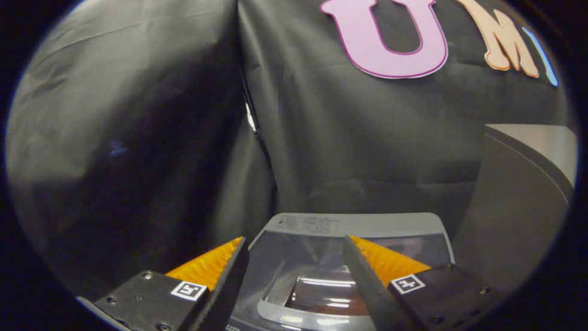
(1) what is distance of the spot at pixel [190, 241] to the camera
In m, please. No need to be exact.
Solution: About 0.35 m.
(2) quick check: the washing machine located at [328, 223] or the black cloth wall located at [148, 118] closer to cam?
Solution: The black cloth wall is closer.
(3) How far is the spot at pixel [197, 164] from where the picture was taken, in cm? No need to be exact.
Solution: I'd estimate 37 cm.
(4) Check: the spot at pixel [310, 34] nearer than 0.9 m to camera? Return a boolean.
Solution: True
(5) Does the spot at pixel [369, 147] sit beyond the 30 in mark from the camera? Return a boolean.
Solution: False
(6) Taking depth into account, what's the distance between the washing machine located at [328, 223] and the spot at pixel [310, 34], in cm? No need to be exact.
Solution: About 50 cm, straight-line.
